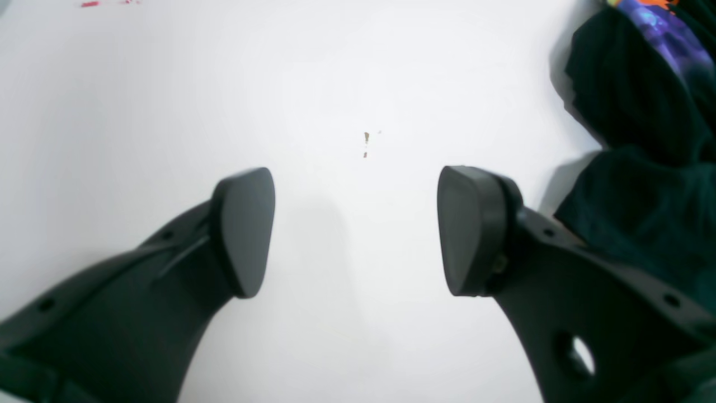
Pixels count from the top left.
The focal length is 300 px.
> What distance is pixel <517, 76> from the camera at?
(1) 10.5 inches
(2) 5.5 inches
1
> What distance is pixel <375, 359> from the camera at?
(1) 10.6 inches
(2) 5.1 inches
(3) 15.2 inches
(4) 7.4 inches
4
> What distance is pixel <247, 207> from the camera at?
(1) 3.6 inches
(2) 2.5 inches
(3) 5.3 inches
1
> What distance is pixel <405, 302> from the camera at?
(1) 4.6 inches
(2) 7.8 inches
2
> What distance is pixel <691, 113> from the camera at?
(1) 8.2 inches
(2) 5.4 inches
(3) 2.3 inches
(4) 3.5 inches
1
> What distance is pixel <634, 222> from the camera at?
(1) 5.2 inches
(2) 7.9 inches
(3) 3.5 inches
2
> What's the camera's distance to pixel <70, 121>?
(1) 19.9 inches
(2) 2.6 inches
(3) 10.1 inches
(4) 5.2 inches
3
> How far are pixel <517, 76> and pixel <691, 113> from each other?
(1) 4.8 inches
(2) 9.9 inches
1
